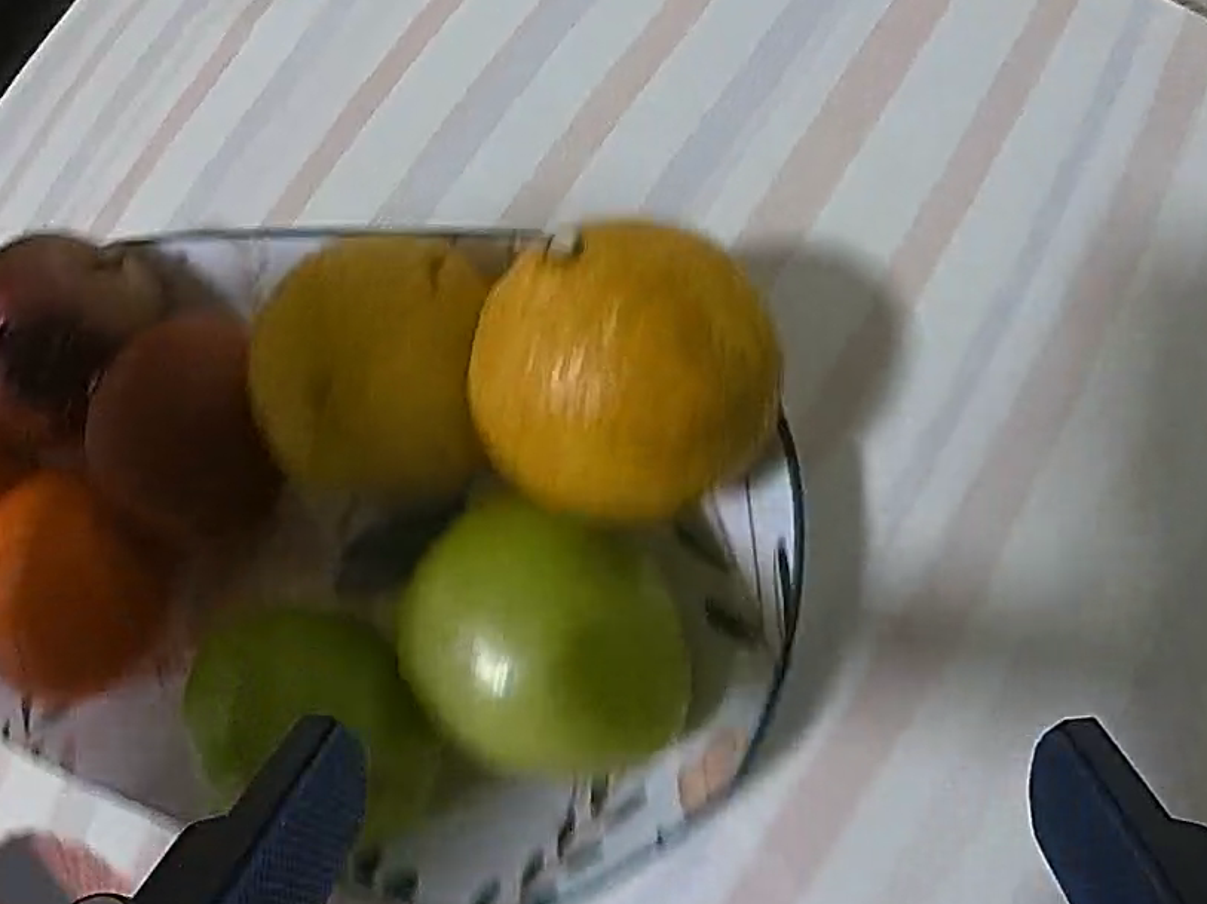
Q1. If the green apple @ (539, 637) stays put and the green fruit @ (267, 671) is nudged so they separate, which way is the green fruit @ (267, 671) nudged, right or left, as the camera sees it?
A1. Left.

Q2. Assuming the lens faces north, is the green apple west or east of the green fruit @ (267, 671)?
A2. East.

